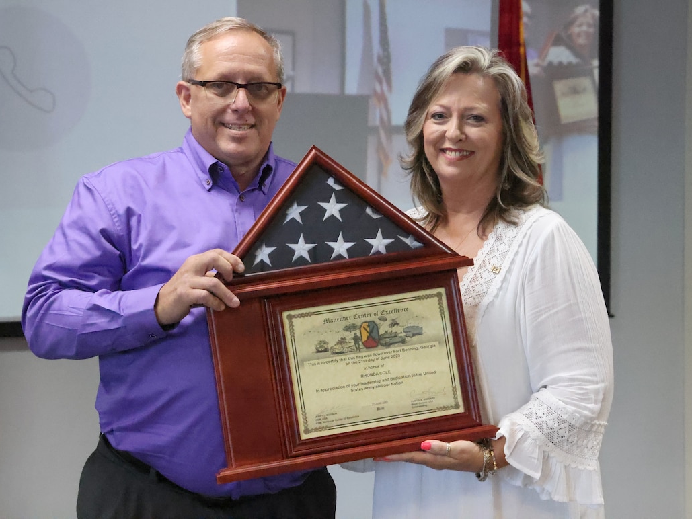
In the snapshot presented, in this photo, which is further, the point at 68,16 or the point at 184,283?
the point at 68,16

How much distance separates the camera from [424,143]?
1.54 m

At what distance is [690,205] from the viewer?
2844 mm

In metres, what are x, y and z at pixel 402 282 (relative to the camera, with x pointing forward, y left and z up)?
(1.27, -0.10, -0.04)

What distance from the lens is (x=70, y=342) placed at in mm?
1361

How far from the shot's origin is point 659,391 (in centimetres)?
288

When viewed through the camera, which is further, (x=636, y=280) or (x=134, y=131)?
(x=636, y=280)

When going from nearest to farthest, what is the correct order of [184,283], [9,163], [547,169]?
[184,283], [9,163], [547,169]

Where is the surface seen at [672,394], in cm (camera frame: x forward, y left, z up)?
(289, -135, -56)

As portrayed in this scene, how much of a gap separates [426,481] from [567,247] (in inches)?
21.7

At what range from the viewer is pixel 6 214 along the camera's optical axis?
2.17m

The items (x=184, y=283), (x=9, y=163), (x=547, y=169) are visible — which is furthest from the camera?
(x=547, y=169)

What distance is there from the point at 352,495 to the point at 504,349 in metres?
1.41

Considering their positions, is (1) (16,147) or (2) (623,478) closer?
(1) (16,147)

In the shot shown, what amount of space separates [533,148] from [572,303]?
0.35m

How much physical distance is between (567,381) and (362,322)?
417 millimetres

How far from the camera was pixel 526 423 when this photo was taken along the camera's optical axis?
1.31m

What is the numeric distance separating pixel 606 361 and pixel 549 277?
20 centimetres

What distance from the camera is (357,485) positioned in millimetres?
2565

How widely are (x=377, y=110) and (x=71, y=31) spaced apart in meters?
1.06

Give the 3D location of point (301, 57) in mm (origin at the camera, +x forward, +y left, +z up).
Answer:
(2448, 156, 712)

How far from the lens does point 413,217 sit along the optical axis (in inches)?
65.0

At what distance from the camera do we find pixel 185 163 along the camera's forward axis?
1558mm
